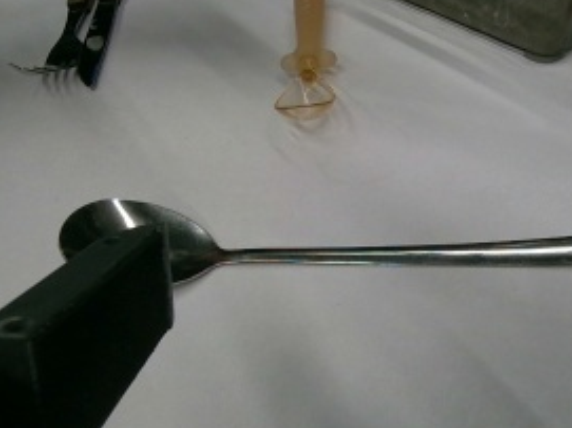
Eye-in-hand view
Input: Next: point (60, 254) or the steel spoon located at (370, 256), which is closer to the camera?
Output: It's the steel spoon located at (370, 256).
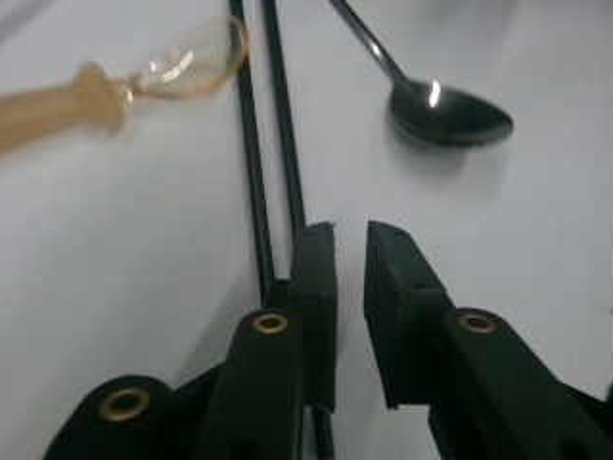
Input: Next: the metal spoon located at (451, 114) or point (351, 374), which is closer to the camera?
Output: It's point (351, 374).
